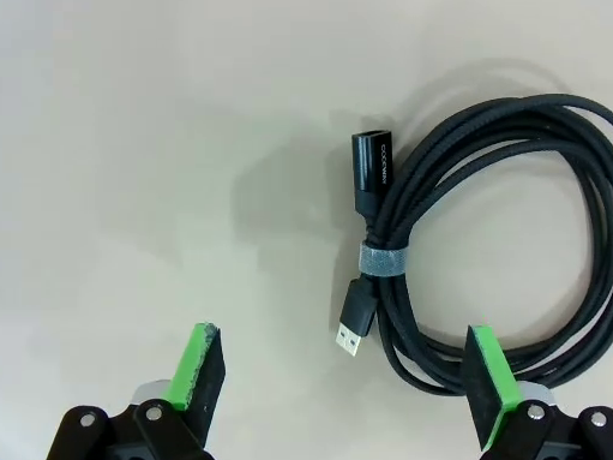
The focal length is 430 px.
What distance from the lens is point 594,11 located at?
0.140 metres

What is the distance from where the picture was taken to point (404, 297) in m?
0.172

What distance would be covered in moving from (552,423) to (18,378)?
293mm

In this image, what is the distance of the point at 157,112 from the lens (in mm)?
170

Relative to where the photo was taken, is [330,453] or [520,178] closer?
[520,178]

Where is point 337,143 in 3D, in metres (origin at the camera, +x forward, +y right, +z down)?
(0.169, 0.012, -0.034)

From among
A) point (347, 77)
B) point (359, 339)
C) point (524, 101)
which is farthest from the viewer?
point (359, 339)

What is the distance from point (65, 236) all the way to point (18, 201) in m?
0.034

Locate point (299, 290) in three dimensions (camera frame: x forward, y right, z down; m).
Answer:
(0.190, -0.003, 0.026)

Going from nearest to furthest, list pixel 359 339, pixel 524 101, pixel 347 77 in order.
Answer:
pixel 524 101, pixel 347 77, pixel 359 339

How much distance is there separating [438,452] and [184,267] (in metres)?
0.172

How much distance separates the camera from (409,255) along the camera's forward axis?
0.181 meters

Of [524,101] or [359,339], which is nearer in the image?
[524,101]

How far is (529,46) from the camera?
0.149 metres

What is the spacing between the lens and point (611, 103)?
0.152 m

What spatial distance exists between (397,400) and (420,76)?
0.155 metres

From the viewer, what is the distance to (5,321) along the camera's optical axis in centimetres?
21.6

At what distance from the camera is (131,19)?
15.8 centimetres

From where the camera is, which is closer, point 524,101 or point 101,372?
point 524,101

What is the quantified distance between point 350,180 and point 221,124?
0.187 feet

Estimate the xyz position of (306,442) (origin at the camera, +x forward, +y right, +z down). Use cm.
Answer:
(22.1, -0.1, 11.7)

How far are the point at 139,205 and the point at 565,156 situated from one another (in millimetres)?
186

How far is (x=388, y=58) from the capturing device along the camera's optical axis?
6.15 inches
